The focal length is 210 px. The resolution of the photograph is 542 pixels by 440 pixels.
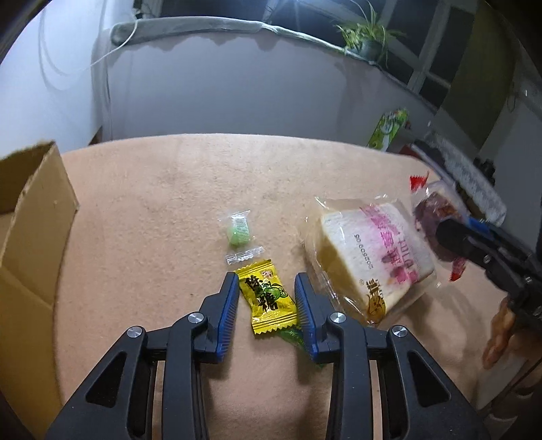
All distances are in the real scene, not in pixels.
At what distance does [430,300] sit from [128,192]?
29.1 cm

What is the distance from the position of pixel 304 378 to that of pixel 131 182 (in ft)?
0.641

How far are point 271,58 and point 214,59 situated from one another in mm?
171

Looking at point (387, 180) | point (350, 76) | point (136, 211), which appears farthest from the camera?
point (350, 76)

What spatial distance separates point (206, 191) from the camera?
0.166 meters

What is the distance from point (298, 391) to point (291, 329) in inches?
1.49

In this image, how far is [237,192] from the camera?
17.3cm

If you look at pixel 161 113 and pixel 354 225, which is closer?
pixel 354 225

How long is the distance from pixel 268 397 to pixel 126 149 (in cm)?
25.1

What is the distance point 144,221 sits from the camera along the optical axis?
0.435 feet

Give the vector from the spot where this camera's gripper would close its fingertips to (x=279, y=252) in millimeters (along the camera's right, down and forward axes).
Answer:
(9, -16, 14)

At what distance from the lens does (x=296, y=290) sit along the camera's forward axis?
0.111 metres

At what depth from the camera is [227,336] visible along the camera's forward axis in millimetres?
78

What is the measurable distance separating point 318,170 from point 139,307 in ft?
0.713

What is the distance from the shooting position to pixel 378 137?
2.675 ft

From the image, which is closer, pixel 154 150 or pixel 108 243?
pixel 108 243

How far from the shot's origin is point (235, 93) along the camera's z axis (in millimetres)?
540

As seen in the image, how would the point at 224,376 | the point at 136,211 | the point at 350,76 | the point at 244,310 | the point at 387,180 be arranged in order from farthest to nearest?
the point at 350,76 → the point at 387,180 → the point at 136,211 → the point at 244,310 → the point at 224,376

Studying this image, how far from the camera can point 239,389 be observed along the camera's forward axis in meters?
0.081

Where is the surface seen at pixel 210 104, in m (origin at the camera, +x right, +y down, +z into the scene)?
(-0.171, -0.369, 0.544)

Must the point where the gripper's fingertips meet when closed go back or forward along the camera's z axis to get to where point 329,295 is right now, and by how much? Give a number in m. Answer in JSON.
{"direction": "back", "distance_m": 0.023}

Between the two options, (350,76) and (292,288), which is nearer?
(292,288)

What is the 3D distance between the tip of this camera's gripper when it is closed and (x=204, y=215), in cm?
6.5

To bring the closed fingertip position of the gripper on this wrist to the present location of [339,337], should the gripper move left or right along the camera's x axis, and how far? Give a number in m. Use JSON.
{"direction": "right", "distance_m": 0.029}

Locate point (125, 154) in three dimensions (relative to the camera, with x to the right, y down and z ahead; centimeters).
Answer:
(-14.9, -7.5, 17.4)

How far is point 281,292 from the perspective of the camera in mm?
116

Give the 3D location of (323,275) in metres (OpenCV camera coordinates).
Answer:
(0.031, 0.028, 0.109)
